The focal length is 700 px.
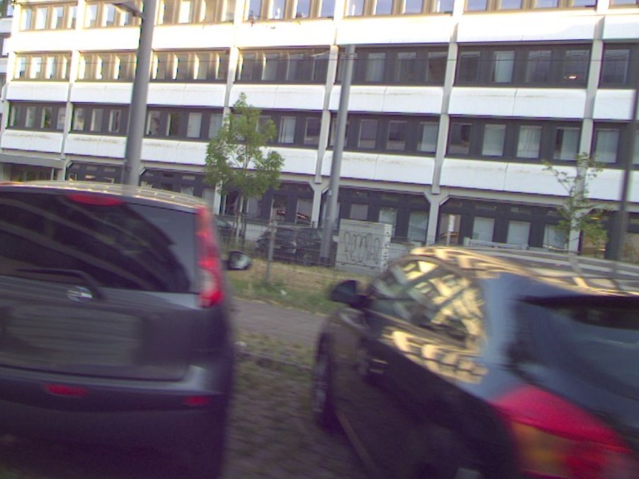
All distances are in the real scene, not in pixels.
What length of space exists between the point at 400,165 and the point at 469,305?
30845 mm

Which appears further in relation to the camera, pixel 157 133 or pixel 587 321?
pixel 157 133

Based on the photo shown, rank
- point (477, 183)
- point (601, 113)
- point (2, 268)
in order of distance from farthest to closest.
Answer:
point (477, 183), point (601, 113), point (2, 268)

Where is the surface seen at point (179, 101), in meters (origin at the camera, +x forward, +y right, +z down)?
(39.19, -7.95, -7.50)

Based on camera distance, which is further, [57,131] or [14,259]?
[57,131]

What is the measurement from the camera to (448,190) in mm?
32743

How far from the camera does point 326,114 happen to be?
35.3 m

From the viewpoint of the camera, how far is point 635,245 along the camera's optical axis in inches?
1392

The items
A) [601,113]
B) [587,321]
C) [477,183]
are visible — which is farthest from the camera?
[477,183]

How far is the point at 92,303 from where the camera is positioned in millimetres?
3319

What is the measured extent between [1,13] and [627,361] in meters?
5.69

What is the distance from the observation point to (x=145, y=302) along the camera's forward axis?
11.1ft

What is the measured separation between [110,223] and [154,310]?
47 cm

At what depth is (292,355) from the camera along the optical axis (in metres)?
6.99

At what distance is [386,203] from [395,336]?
30.8 metres

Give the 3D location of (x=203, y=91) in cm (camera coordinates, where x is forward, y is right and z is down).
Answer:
(3849, -649, -787)

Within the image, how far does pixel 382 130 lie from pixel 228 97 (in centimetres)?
906

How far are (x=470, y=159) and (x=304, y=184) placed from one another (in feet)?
27.7

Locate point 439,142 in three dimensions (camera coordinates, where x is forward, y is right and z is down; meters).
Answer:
(32.85, 5.41, -4.27)

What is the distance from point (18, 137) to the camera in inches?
1764

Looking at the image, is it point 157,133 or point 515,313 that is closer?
point 515,313

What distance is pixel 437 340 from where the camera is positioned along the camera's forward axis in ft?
10.2

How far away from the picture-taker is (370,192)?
3457cm
